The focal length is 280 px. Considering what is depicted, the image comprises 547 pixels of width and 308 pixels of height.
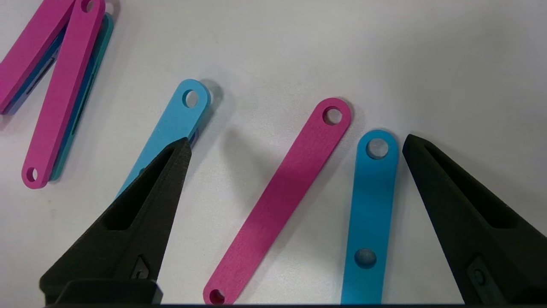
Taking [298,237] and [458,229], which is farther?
[298,237]

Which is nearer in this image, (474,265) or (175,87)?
(474,265)

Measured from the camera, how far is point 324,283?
138mm

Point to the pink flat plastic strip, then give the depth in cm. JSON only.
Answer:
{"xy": [280, 198], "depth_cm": 13.7}

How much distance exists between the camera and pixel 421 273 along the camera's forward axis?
0.415 feet

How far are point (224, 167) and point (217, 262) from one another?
53 mm

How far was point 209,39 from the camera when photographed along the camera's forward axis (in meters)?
0.15

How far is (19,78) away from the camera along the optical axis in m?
0.18

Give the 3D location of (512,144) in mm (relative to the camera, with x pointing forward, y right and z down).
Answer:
(117, 101, -6)

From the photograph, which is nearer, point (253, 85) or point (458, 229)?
point (458, 229)

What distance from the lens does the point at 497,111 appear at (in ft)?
0.39

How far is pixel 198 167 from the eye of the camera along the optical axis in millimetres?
157

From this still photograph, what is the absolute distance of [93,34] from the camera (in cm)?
16.3

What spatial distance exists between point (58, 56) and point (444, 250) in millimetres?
225

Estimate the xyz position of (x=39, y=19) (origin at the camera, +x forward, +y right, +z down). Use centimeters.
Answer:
(17.2, -14.7, -8.6)

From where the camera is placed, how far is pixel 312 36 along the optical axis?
139mm

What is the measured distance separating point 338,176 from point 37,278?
0.22m

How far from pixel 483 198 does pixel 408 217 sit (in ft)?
0.14
